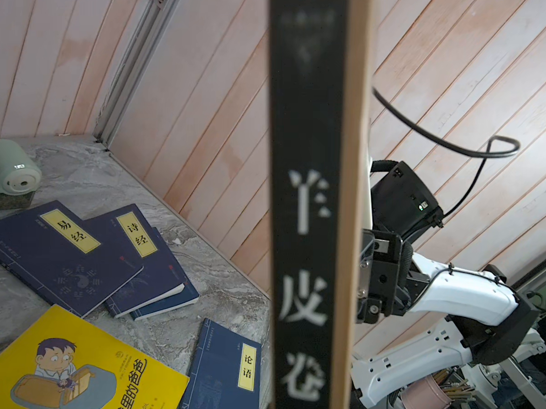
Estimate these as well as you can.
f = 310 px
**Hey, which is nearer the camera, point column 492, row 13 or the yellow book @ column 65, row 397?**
The yellow book @ column 65, row 397

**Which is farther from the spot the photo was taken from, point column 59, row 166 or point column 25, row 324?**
Point column 59, row 166

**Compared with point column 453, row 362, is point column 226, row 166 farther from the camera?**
Yes

